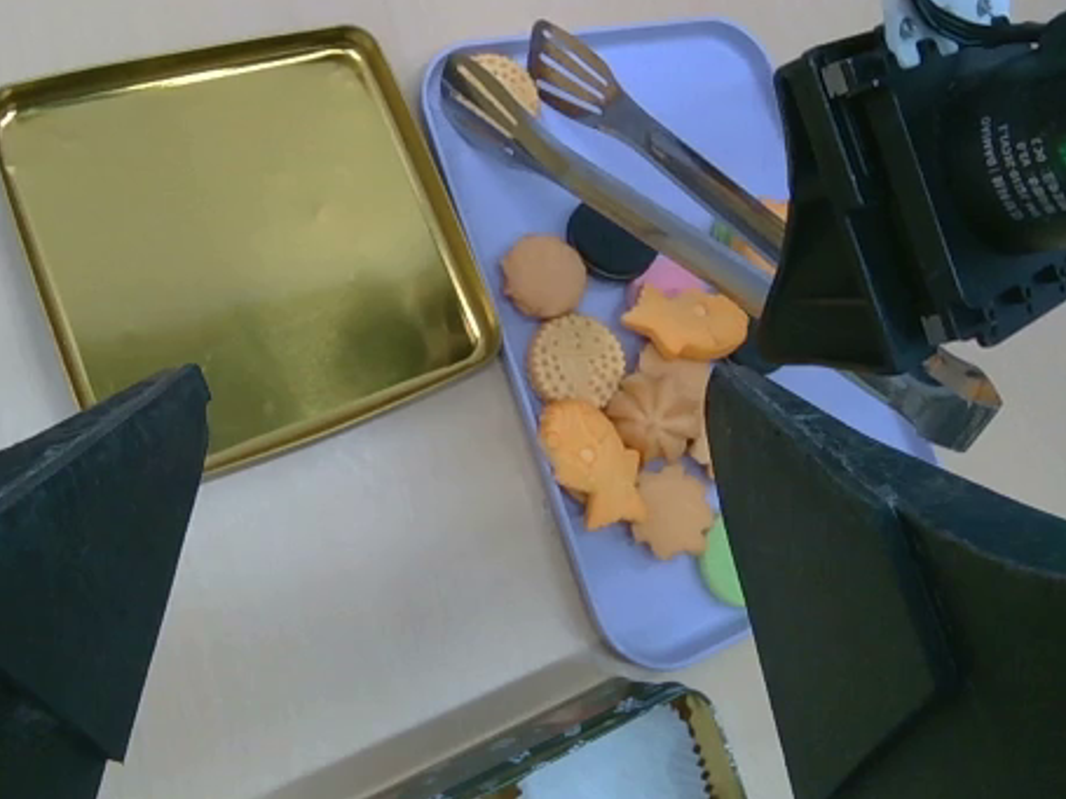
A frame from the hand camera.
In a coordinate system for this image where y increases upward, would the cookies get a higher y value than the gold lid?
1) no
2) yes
1
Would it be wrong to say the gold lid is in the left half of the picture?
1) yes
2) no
2
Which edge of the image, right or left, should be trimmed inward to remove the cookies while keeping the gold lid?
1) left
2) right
2
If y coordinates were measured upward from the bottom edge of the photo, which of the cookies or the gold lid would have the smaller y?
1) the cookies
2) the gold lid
1
